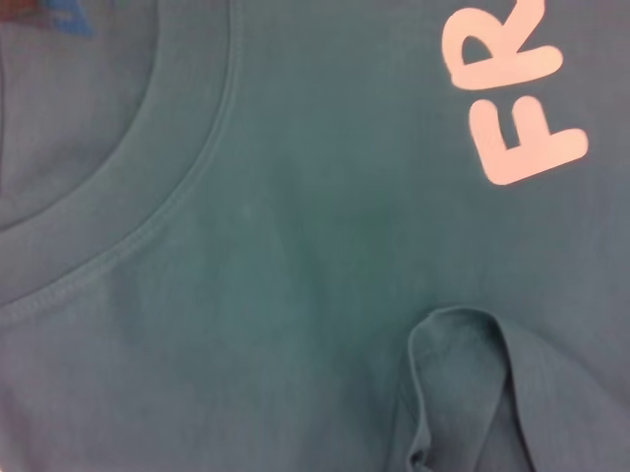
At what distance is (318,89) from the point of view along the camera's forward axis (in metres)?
0.219

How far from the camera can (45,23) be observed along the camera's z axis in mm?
192

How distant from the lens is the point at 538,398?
0.241 meters

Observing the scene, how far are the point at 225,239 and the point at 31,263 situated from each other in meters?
0.061

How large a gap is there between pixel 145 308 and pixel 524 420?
0.153 metres

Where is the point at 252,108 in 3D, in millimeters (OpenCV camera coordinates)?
(-24, -46, 211)

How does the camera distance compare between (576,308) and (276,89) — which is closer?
(276,89)

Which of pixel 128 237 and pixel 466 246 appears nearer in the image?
pixel 128 237

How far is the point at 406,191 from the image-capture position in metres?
0.228

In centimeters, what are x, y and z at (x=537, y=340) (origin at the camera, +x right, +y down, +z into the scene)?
(8.7, 4.1, 24.2)

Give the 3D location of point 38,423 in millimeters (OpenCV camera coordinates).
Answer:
(-89, 58, 189)

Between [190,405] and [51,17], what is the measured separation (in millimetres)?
135

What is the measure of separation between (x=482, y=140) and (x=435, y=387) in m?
0.099

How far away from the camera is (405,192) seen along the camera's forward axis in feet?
0.748

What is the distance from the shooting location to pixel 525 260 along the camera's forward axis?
0.796 feet

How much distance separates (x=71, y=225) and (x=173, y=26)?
75mm

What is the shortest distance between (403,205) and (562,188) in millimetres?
72

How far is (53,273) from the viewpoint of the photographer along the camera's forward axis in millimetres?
191

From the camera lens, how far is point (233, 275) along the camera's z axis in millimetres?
208

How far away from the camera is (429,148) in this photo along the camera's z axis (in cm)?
23.2

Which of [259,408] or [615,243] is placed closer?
[259,408]
